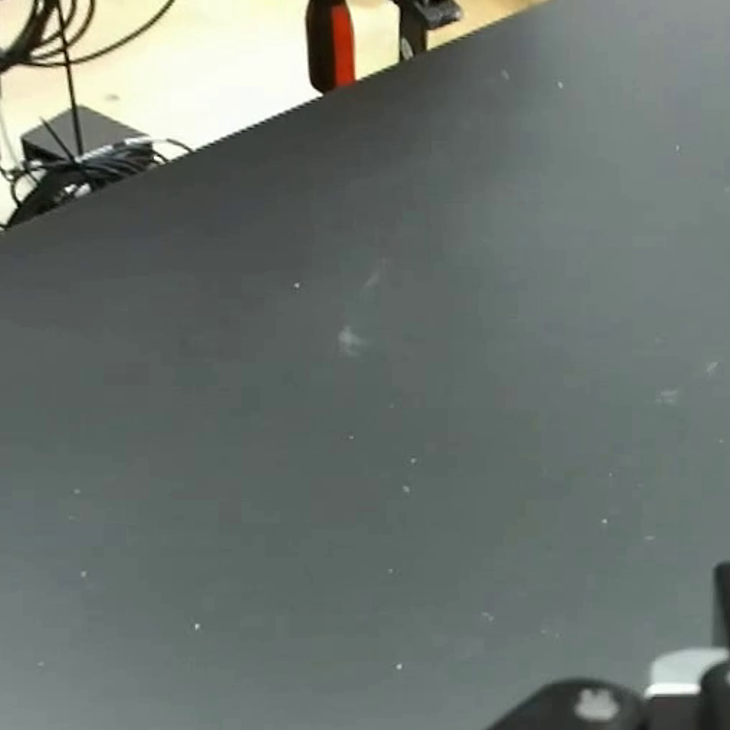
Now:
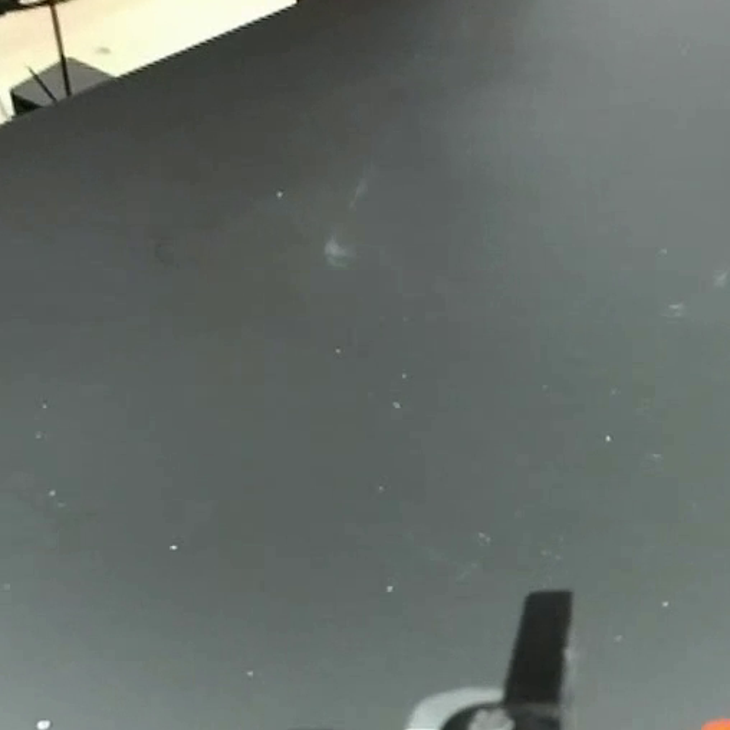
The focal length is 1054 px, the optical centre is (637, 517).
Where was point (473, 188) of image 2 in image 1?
[479, 280]
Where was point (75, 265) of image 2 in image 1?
[105, 354]
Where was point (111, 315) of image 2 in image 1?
[138, 402]
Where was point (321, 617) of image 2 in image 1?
[333, 694]
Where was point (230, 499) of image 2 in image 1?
[249, 580]
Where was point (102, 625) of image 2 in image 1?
[129, 702]
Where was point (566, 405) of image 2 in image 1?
[565, 490]
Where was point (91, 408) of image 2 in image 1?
[119, 493]
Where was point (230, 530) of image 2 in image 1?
[249, 611]
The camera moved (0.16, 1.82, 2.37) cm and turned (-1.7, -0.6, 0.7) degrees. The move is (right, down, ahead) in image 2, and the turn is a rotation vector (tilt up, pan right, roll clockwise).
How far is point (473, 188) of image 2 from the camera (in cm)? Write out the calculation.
Same point in image 1: (479, 280)
Lens distortion: small
With the camera's turn undone = (479, 280) rotated by (1.7, 0.6, -0.7) degrees = (486, 249)
Parallax in y = 249 − 188 = 61 px
Pixels from centre = 249 − 517 = -268 px
Depth = (focal length × move down − pixels from centre × move ahead) ÷ parallax = (1054 × 1.82 − (-268) × 2.37) ÷ 61 = (1918.28 − (-635.16)) ÷ 61 = 2553.44 ÷ 61 = 41.9 cm
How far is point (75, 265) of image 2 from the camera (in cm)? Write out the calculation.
Same point in image 1: (105, 354)
Lens distortion: small
With the camera's turn undone = (105, 354) rotated by (1.7, 0.6, -0.7) degrees = (114, 329)
Parallax in y = 329 − 265 = 64 px
Pixels from centre = 329 − 517 = -188 px
Depth = (focal length × move down − pixels from centre × move ahead) ÷ parallax = (1054 × 1.82 − (-188) × 2.37) ÷ 64 = (1918.28 − (-445.56)) ÷ 64 = 2363.84 ÷ 64 = 36.9 cm
